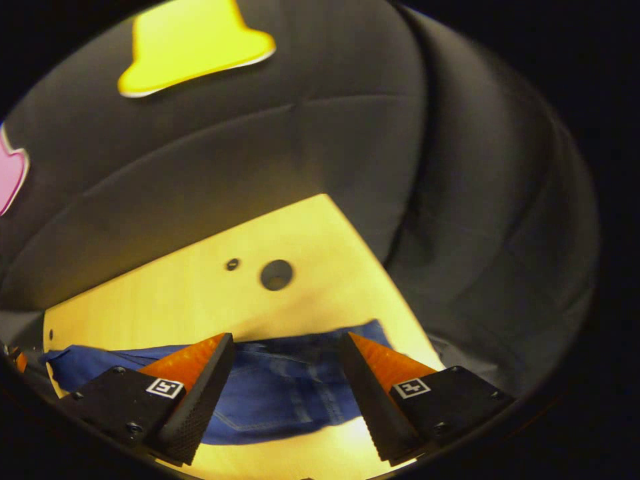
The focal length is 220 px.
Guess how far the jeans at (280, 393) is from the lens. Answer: 0.183 metres.
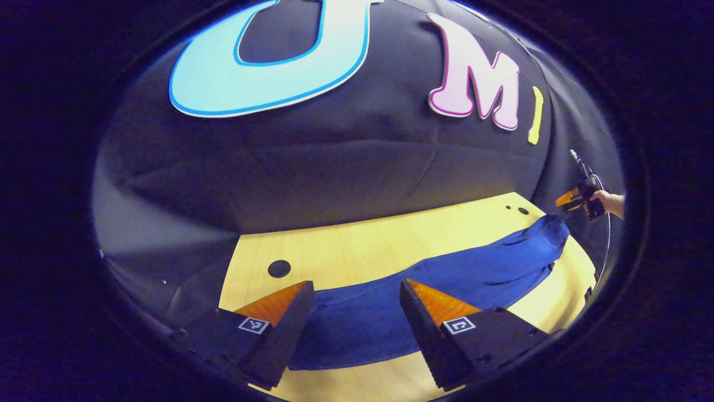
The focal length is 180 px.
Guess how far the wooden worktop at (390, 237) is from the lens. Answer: 0.409 metres.
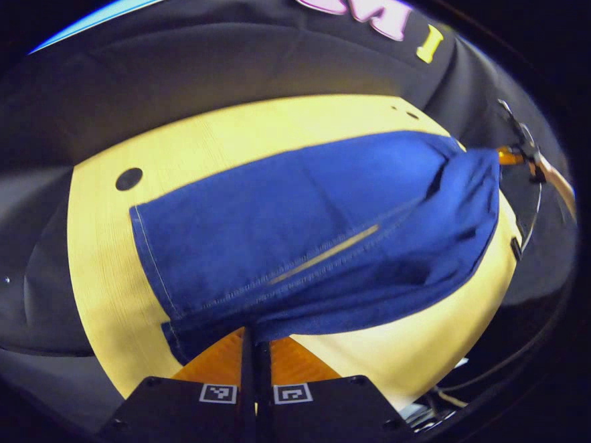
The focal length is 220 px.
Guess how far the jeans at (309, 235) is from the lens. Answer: 0.255 metres.
